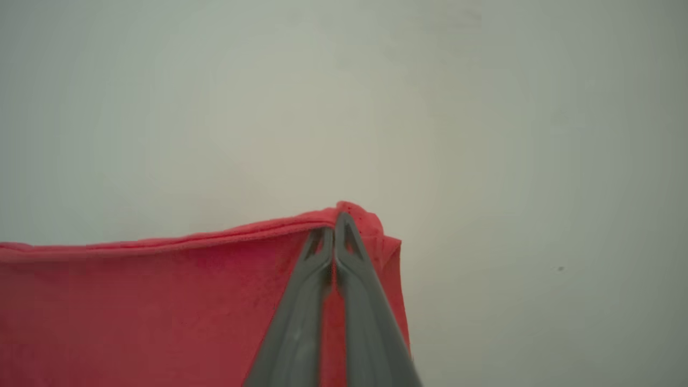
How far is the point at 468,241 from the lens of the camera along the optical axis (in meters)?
0.456

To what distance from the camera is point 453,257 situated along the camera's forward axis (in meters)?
0.458

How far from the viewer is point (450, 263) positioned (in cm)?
46.1

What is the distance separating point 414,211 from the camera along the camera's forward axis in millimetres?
460
